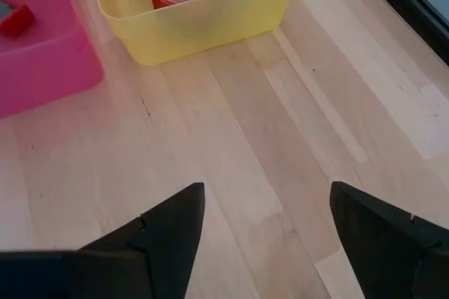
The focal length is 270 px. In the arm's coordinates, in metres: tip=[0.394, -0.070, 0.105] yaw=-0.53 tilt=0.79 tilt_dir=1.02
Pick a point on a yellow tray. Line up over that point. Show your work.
Yellow tray: at (165, 33)
Going straight down, the gripper lands at: (256, 233)
Gap right in the image ≈ -0.084 m
Gap up in the image ≈ 0.169 m
Image right, in the arm's axes = (cos(yaw), sin(yaw)) = (cos(-0.53), sin(-0.53)) = (0.863, -0.506)
Image up, in the arm's axes = (-sin(yaw), cos(yaw)) = (0.506, 0.863)
Move = gap right × image right + gap up × image up = -0.084 × (0.863, -0.506) + 0.169 × (0.506, 0.863) = (0.013, 0.188) m
Target = tip + move = (0.394, -0.070) + (0.013, 0.188) = (0.407, 0.118) m
Distance to move = √(0.013² + 0.188²) = 0.188 m
Lined up to begin with (within 0.02 m)? 0.188 ≥ 0.02, so no
